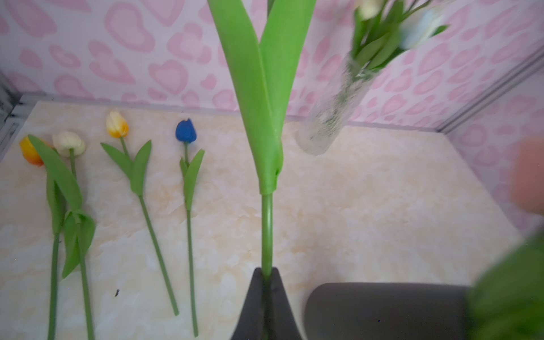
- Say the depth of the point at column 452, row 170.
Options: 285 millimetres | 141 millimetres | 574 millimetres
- 574 millimetres
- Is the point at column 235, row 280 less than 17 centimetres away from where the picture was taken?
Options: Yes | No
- No
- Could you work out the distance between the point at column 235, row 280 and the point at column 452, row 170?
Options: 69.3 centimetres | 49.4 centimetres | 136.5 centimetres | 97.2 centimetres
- 69.3 centimetres
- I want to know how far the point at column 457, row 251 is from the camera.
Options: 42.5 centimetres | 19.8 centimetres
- 42.5 centimetres
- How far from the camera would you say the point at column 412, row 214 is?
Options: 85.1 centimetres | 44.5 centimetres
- 44.5 centimetres
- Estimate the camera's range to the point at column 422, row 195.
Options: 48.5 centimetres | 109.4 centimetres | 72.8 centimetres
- 48.5 centimetres
